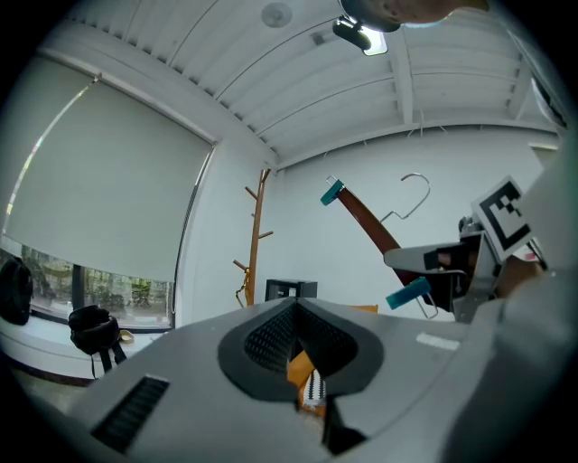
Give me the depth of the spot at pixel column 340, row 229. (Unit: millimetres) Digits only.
1456
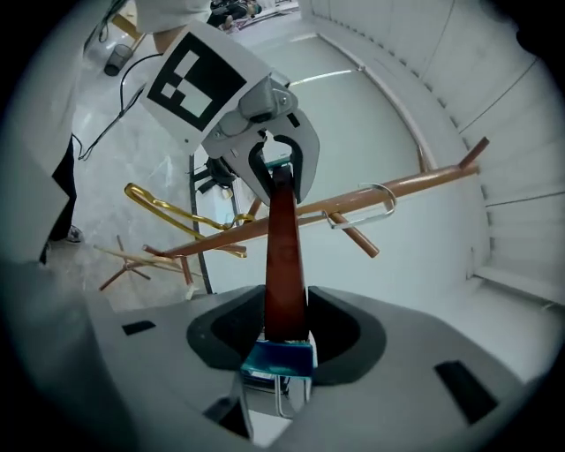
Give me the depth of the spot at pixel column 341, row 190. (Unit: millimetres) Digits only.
1153
